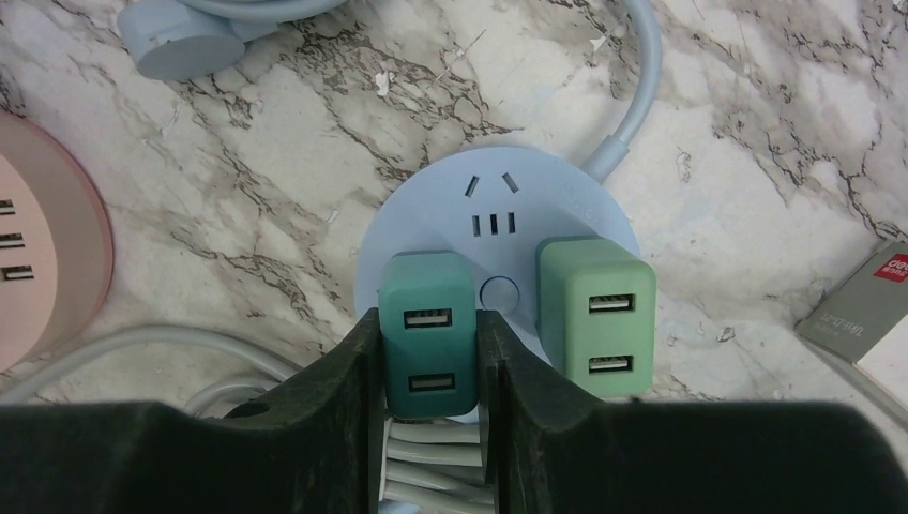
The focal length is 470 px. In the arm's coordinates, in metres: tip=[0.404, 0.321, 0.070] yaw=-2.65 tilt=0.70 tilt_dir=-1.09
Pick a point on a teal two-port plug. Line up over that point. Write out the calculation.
Teal two-port plug: at (426, 293)
Going straight down, the gripper lands at: (436, 317)
Offset right in the image ≈ -0.001 m
Offset up in the image ≈ 0.014 m
Image right, in the arm's axes = (cos(yaw), sin(yaw)) = (cos(-2.65), sin(-2.65)) = (-0.882, -0.472)
Image up, in the arm's axes = (-sin(yaw), cos(yaw)) = (0.472, -0.882)
Move = offset right · image right + offset up · image up = -0.001 · (-0.882, -0.472) + 0.014 · (0.472, -0.882) = (0.007, -0.012) m
Target = tip + move = (0.404, 0.321) + (0.007, -0.012) = (0.411, 0.309) m
Length of the move = √(0.007² + (-0.012)²) = 0.014 m
Lined up before moving (within 0.02 m)? 0.014 < 0.02, so yes
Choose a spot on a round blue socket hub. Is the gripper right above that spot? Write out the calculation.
Round blue socket hub: at (502, 197)
Going straight down, the gripper lands at: (436, 317)
Offset right in the image ≈ 0.023 m
Offset up in the image ≈ 0.037 m
Image right, in the arm's axes = (cos(yaw), sin(yaw)) = (cos(-2.65), sin(-2.65)) = (-0.882, -0.472)
Image up, in the arm's axes = (-sin(yaw), cos(yaw)) = (0.472, -0.882)
Move = offset right · image right + offset up · image up = 0.023 · (-0.882, -0.472) + 0.037 · (0.472, -0.882) = (-0.003, -0.043) m
Target = tip + move = (0.404, 0.321) + (-0.003, -0.043) = (0.401, 0.278) m
Length of the move = √((-0.003)² + (-0.043)²) = 0.043 m
Lined up (within 0.02 m)? 0.043 ≥ 0.02, so no
